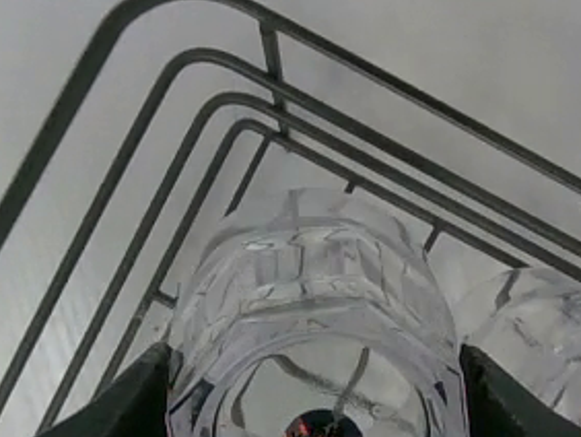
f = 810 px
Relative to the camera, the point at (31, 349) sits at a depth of 0.283m.
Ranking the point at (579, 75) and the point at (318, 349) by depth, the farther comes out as the point at (579, 75).
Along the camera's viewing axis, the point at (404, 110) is 0.272m out.
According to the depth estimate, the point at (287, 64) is 0.273m from the camera.
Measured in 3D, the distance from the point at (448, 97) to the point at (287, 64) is 0.055m.
